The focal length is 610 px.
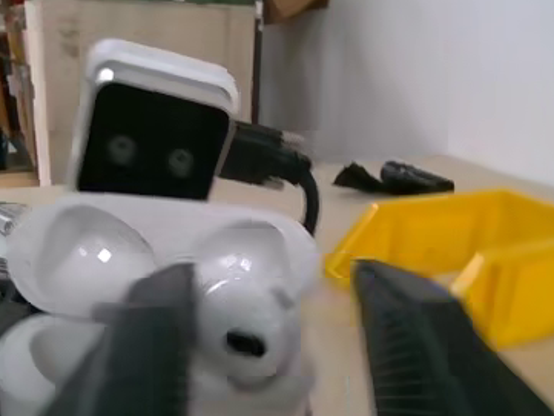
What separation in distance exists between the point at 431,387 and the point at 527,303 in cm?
39.3

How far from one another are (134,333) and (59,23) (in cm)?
112.8

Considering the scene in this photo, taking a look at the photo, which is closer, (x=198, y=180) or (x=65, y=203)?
(x=65, y=203)

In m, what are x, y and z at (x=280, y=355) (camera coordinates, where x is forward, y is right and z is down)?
(0.097, 0.001, 0.024)

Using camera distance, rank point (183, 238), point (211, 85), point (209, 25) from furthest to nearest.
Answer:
1. point (209, 25)
2. point (211, 85)
3. point (183, 238)

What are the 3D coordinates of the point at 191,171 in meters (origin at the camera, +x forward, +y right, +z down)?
(0.193, -0.027, -0.011)

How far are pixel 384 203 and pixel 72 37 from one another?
0.812m

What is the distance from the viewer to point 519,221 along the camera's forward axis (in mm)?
535

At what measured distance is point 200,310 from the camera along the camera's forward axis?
0.306 ft

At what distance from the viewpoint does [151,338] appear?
0.070 meters

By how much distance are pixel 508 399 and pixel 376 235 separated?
0.437m

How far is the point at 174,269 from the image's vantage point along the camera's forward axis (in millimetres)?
96

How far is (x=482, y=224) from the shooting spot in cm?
53.7

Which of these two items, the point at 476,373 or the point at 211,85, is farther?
the point at 211,85

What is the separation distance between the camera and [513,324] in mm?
429

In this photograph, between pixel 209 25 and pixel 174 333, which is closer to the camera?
pixel 174 333

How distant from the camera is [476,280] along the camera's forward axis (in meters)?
0.386

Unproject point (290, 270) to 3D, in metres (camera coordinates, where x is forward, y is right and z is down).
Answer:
(0.112, 0.003, 0.012)

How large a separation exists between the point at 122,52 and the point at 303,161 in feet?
0.238

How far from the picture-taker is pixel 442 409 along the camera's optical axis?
6.5 centimetres

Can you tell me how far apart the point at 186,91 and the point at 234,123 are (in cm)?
1.9

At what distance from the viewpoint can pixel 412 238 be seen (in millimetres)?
511

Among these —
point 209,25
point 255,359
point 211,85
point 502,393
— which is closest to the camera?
point 502,393
